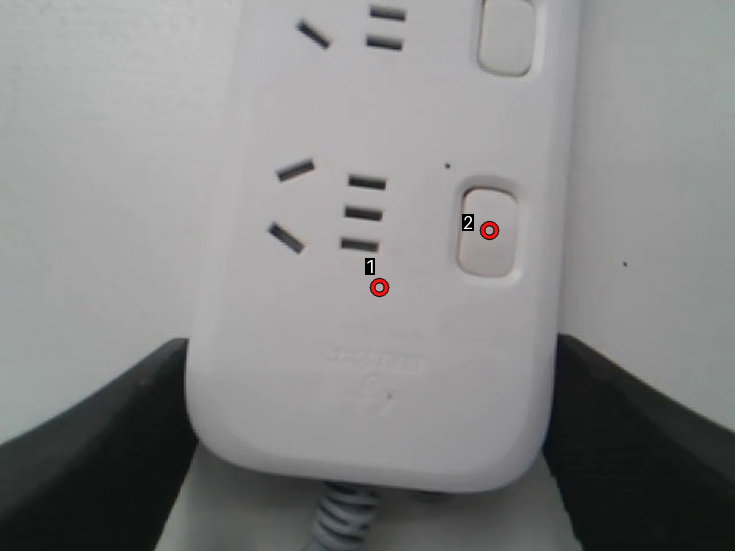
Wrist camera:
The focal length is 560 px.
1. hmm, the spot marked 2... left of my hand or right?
Right.
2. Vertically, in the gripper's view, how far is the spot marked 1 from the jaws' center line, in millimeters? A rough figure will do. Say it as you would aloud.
Twenty-nine millimetres up.
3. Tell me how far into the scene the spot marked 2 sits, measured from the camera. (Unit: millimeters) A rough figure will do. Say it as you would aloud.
One hundred nine millimetres.
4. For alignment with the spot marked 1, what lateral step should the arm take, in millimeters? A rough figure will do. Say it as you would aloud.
One millimetre right.
